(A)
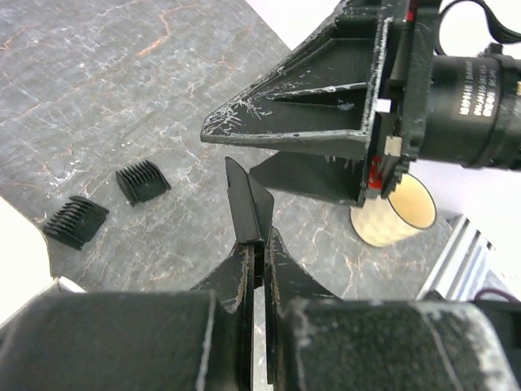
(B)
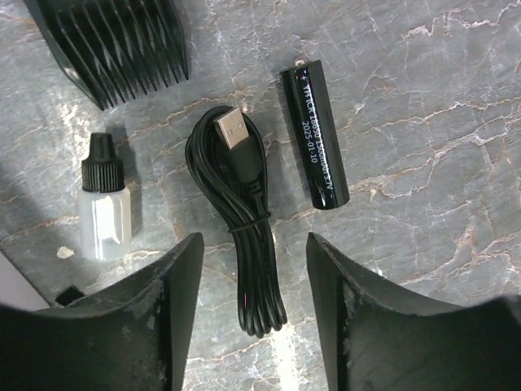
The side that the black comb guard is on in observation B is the left.
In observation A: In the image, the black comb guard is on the left.
